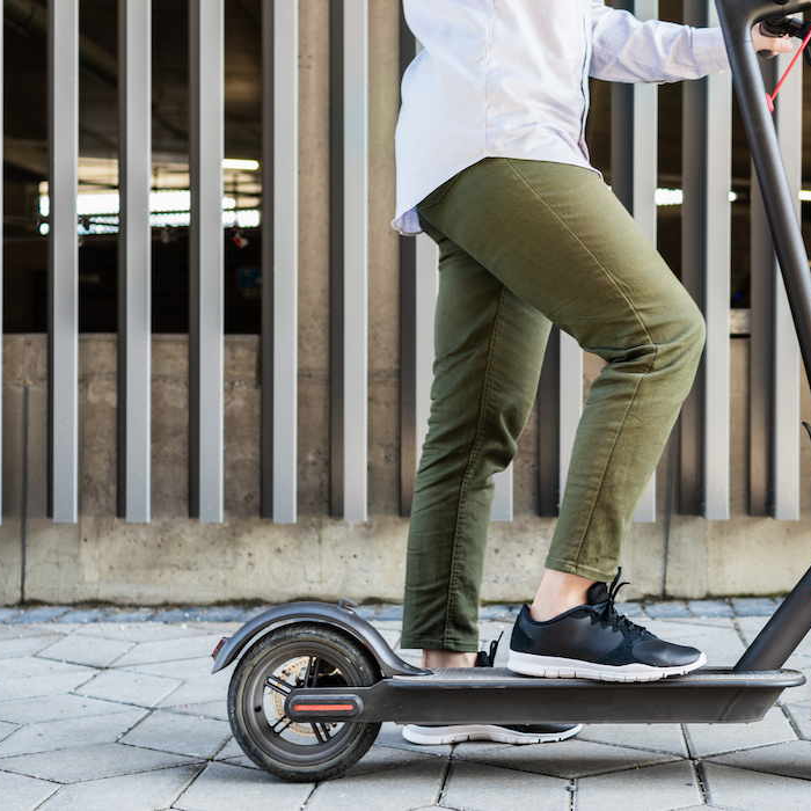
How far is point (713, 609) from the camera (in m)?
2.83
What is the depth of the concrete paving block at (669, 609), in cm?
282.8
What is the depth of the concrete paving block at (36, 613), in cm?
281.1
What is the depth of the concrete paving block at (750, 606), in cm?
285.2
